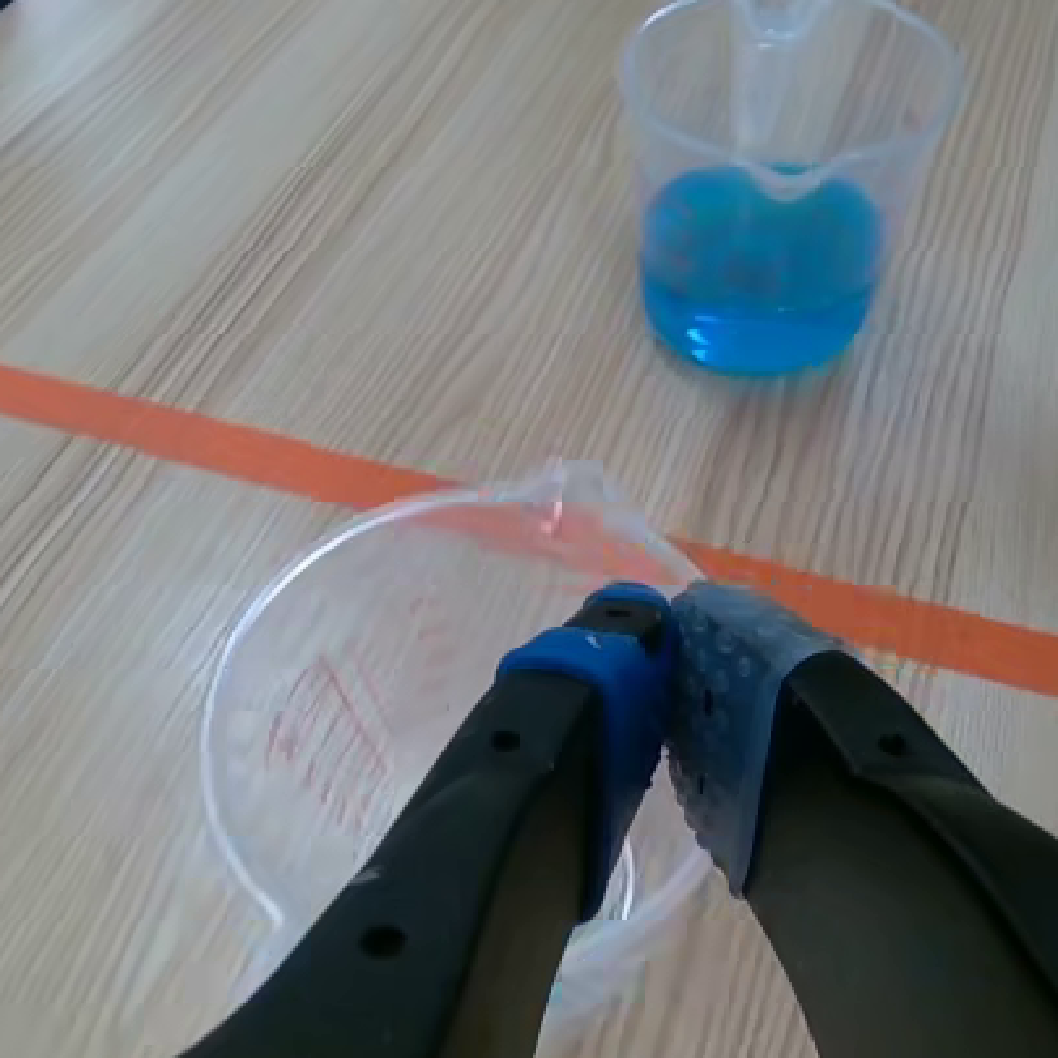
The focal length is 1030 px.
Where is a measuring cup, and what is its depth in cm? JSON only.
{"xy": [785, 137], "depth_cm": 33.6}
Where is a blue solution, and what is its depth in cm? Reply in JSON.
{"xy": [756, 280], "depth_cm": 29.8}
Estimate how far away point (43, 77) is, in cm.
44.4
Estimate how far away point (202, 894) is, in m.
0.239
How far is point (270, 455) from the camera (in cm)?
31.6
